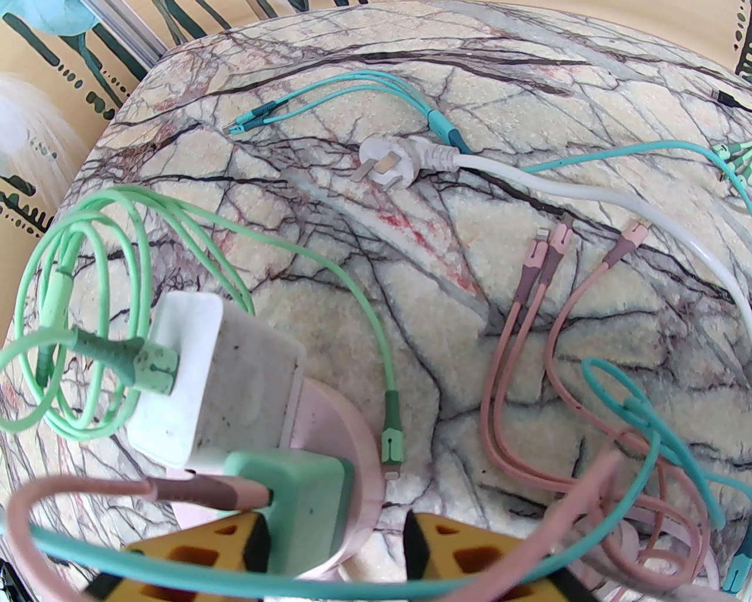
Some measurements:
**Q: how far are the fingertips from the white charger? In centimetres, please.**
4.6

